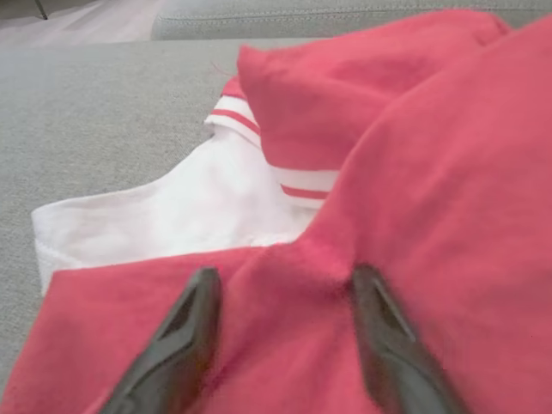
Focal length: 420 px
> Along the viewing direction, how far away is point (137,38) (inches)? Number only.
59.3
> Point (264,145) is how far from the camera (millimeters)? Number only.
141
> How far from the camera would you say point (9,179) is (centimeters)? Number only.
20.4
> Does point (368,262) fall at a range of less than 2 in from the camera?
Nope
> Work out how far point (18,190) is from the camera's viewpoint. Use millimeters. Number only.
196
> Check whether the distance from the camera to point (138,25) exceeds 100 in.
Nope
